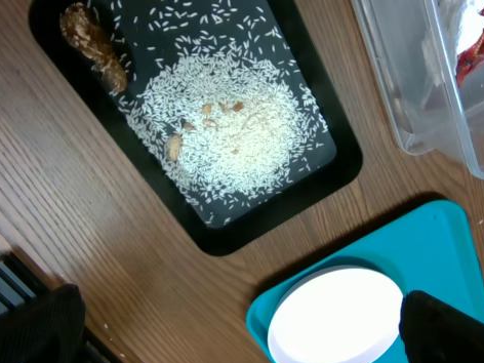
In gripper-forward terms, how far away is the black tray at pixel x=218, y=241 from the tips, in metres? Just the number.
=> 0.230
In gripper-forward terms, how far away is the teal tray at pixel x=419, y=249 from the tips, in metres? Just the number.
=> 0.281
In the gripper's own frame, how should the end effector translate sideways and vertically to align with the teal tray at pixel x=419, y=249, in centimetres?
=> 22.8 right; 19.3 down
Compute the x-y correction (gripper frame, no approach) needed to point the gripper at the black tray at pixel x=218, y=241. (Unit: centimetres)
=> 2.8 left; 14.3 down
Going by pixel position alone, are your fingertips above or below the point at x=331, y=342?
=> above
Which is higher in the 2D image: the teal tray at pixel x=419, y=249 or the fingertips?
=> the teal tray at pixel x=419, y=249
